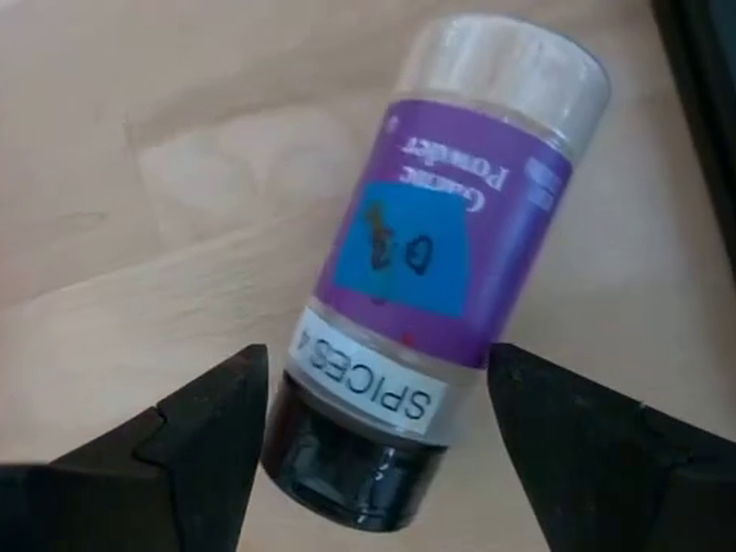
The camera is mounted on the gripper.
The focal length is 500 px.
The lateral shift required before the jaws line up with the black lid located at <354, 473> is 0.2 inches to the left.
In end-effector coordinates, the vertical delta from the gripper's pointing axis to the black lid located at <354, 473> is 0.7 inches down.
